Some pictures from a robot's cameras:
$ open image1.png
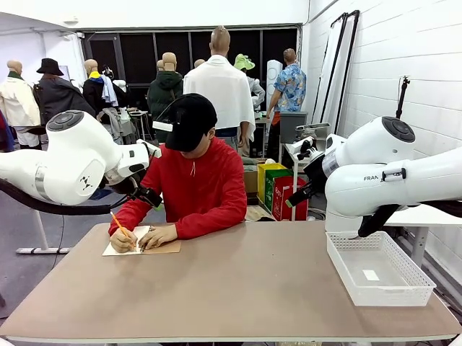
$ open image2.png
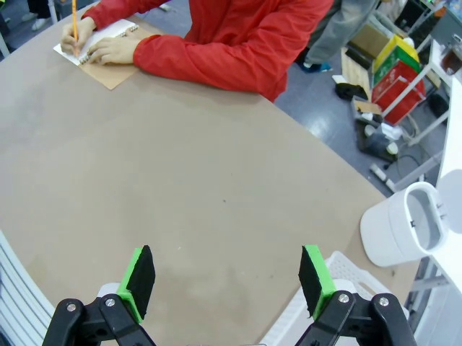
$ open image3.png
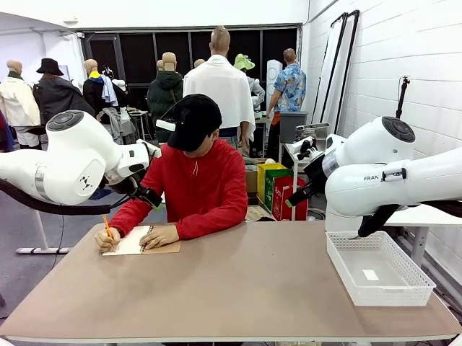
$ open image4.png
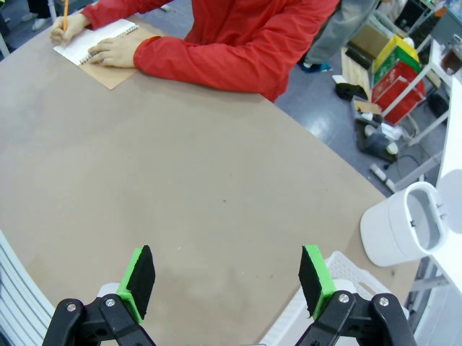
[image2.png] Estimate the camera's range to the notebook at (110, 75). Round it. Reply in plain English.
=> That's 52 centimetres.
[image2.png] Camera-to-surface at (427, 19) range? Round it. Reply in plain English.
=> The surface at (427, 19) sits about 203 centimetres away.
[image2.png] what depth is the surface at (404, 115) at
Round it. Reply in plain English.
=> 180 centimetres from the camera.
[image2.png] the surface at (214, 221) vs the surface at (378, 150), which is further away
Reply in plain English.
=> The surface at (378, 150) is deeper.
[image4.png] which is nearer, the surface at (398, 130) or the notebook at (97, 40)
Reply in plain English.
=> The notebook at (97, 40) is in front.
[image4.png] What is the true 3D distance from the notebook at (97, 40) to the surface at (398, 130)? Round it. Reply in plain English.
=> ~183 centimetres
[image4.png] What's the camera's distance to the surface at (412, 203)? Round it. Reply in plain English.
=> I'd say 44 centimetres.
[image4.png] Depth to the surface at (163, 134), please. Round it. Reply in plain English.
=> Depth: 49 centimetres.
